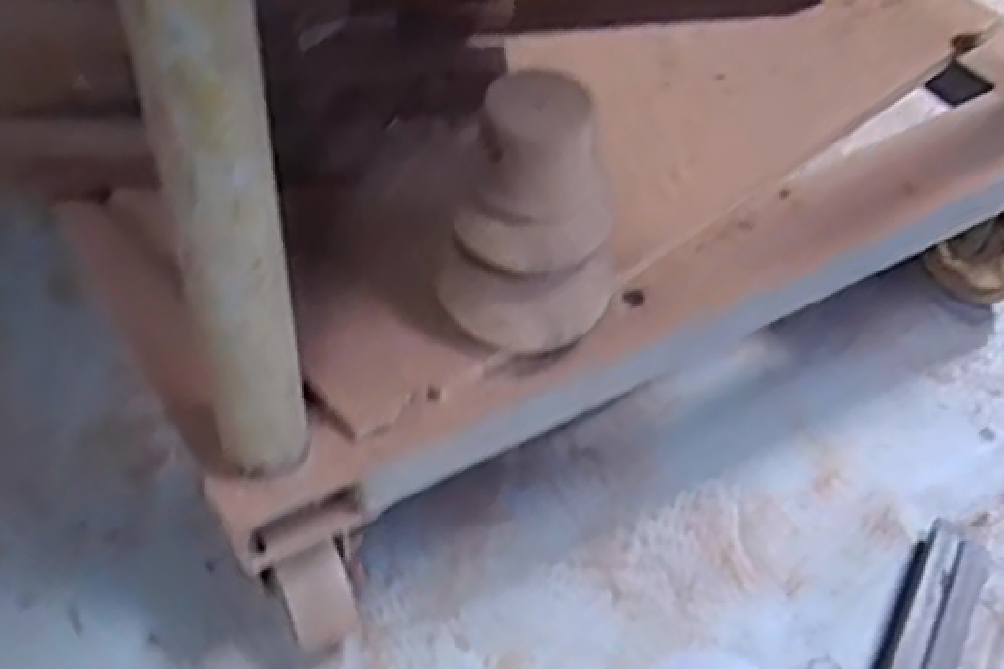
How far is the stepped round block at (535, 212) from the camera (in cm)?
60.5
